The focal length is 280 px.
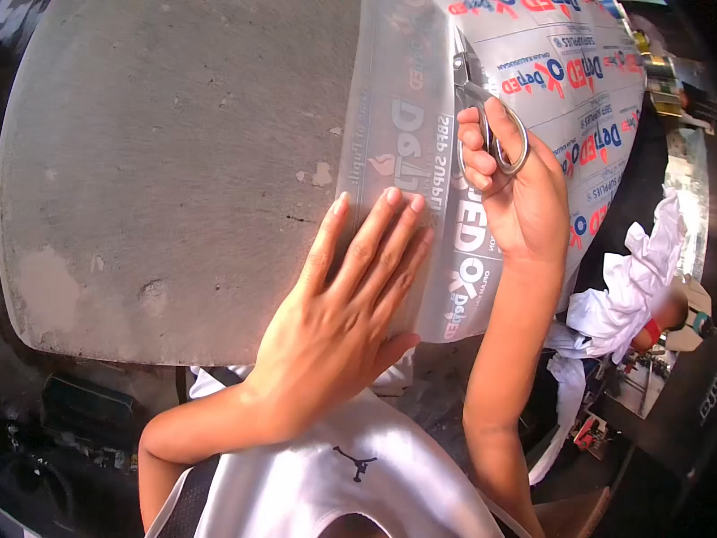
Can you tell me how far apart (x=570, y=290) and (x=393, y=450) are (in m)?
0.463

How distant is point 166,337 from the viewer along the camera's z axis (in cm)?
16.7

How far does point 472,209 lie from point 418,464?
27.5 cm

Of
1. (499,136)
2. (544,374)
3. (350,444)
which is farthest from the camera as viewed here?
(544,374)

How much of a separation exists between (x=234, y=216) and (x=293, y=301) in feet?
0.237

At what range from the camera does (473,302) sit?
0.906ft

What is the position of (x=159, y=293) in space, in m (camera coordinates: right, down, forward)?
(-0.139, 0.019, 0.158)

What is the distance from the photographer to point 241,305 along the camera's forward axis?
0.616 ft

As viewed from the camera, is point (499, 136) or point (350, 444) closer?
point (499, 136)

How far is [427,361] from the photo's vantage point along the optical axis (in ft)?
4.504

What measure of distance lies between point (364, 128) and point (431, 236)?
10.4 cm

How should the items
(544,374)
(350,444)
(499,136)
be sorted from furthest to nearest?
1. (544,374)
2. (350,444)
3. (499,136)

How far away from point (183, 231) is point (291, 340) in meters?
0.106

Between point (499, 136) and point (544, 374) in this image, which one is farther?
point (544, 374)

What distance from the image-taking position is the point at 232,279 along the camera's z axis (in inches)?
7.11

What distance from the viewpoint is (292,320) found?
187 mm

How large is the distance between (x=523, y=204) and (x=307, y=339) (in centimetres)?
18.3

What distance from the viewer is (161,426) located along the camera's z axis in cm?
21.2

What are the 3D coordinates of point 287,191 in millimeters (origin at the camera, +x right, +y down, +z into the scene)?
(-48, -53, 180)

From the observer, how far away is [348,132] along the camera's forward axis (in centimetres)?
18.5

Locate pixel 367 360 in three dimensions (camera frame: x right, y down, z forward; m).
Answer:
(0.008, 0.072, 0.210)

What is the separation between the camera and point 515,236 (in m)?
0.197
